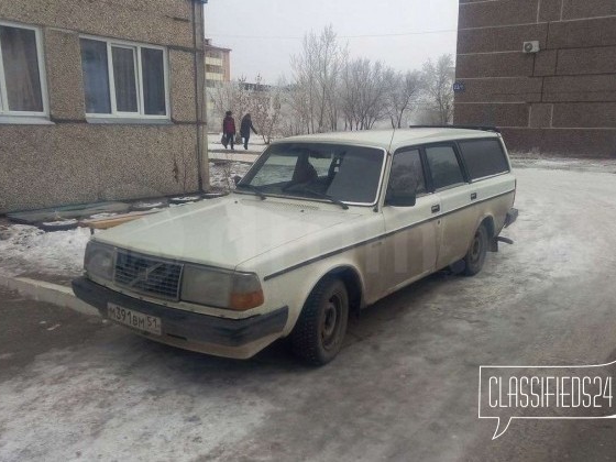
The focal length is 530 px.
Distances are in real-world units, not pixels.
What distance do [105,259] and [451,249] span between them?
127 inches

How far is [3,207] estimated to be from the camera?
7.50 m

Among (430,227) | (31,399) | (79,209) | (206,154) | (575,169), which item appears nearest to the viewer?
(31,399)

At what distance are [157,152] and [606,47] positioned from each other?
19.9 metres

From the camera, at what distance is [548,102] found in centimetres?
2308

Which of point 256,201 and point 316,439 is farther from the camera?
point 256,201

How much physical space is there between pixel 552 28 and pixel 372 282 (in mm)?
22669

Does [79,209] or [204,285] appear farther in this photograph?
[79,209]

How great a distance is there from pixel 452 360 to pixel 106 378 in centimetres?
243

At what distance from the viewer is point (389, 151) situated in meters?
4.53

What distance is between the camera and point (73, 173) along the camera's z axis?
26.8ft

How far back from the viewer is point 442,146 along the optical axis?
5.39 m

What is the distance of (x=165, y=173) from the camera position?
31.3ft

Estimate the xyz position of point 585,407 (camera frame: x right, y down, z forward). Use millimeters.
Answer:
(1712, 1089, 3244)

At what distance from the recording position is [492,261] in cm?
656

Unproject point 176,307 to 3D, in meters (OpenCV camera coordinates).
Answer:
(-0.82, 0.48, 3.34)

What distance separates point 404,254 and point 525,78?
22204mm

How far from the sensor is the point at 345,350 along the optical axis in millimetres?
4077

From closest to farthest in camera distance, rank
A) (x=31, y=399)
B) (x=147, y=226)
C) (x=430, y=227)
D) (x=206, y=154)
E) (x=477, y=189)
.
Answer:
(x=31, y=399) → (x=147, y=226) → (x=430, y=227) → (x=477, y=189) → (x=206, y=154)

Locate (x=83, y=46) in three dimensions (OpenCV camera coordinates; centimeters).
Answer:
(-345, -283, 823)

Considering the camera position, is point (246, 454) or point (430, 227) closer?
point (246, 454)

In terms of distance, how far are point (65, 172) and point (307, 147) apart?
4.83m

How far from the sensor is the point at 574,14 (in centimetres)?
2187
